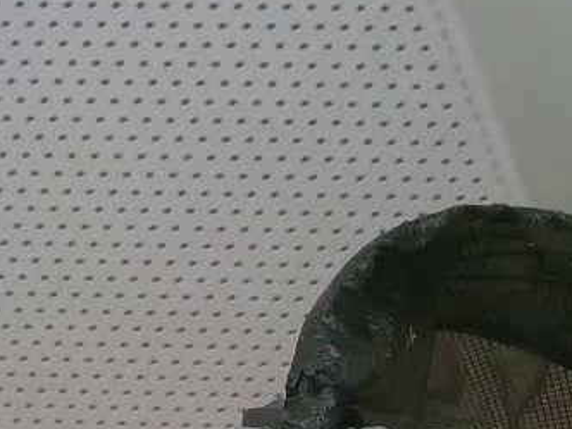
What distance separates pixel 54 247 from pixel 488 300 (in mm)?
396

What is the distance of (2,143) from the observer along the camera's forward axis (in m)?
0.552

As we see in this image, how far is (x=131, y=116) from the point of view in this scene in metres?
0.550

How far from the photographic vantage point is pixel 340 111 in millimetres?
551

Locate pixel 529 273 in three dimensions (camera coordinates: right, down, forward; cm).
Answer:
(9.9, 2.4, 27.7)

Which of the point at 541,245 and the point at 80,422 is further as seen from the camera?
the point at 80,422

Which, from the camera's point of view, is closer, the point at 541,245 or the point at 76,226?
the point at 541,245

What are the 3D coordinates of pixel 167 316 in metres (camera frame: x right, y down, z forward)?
(-0.101, 0.087, 0.571)

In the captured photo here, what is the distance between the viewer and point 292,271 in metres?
0.567

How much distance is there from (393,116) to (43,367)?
0.365 meters

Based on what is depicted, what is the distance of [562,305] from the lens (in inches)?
11.10

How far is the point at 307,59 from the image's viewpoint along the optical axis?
545 mm

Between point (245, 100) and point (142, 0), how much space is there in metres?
0.111

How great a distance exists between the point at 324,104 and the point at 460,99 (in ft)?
0.356

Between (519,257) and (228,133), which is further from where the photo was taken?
(228,133)

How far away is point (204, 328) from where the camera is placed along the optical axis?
22.54 inches

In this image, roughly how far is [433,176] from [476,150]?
0.040 metres

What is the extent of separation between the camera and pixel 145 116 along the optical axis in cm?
55.0

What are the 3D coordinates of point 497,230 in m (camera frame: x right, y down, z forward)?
(0.083, 0.006, 0.270)

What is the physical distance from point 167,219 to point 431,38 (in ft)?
0.836

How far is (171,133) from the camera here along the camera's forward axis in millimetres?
552
